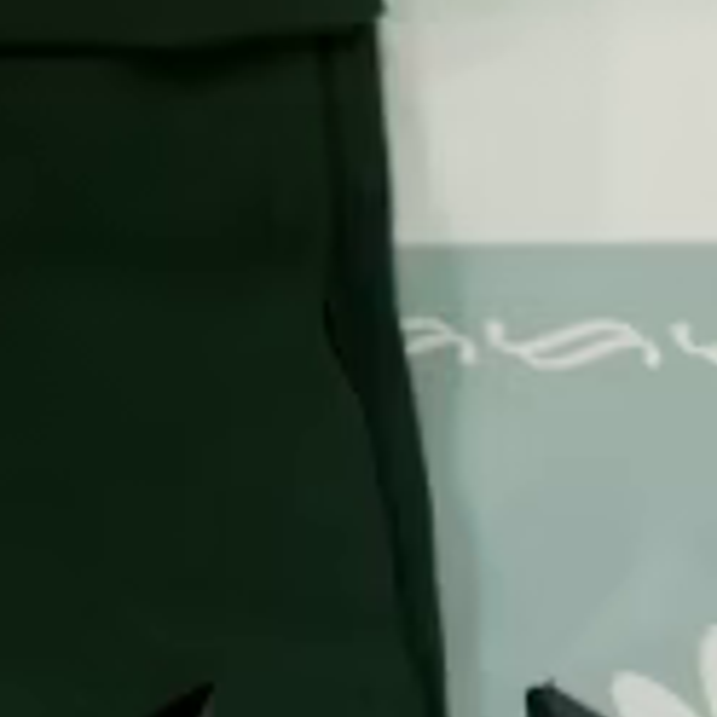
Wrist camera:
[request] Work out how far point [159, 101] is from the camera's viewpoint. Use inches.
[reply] About 10.4 inches.
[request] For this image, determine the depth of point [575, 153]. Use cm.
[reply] About 24.6 centimetres.
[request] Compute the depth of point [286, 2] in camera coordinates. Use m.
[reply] About 0.251 metres.
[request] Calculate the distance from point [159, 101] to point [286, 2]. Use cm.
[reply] About 3.2 centimetres.
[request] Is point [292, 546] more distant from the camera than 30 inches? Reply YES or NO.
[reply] NO.
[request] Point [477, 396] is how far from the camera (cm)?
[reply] About 26.6 centimetres.
